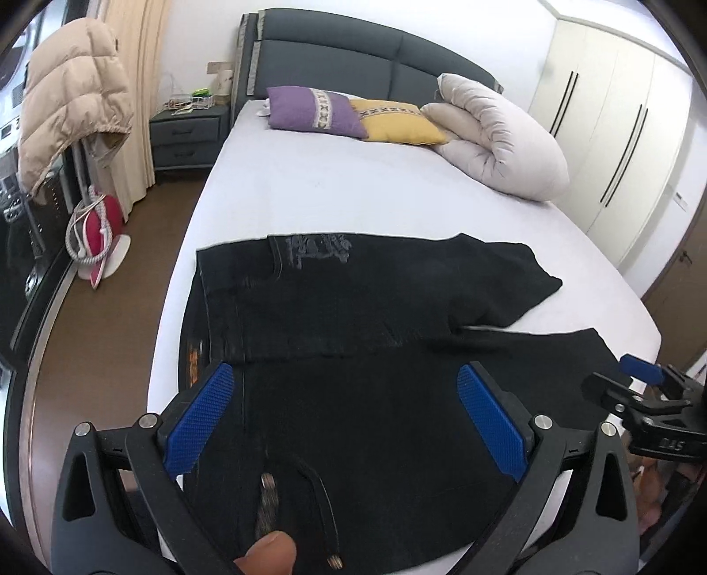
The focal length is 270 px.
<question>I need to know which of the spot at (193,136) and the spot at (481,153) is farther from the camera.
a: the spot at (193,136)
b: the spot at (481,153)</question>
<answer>a: the spot at (193,136)</answer>
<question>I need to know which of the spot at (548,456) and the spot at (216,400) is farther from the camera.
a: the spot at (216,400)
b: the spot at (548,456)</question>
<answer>a: the spot at (216,400)</answer>
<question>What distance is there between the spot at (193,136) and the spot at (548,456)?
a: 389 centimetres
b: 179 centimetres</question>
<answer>b: 179 centimetres</answer>
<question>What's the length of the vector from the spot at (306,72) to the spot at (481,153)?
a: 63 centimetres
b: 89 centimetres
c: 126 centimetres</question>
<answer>c: 126 centimetres</answer>
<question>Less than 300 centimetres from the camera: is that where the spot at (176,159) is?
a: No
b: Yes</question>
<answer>b: Yes</answer>
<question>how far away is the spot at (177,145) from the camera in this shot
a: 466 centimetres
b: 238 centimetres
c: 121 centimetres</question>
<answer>c: 121 centimetres</answer>
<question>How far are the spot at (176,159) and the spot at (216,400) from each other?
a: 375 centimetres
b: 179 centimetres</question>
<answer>b: 179 centimetres</answer>
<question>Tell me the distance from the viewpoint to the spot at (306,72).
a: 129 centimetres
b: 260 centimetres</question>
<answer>a: 129 centimetres</answer>
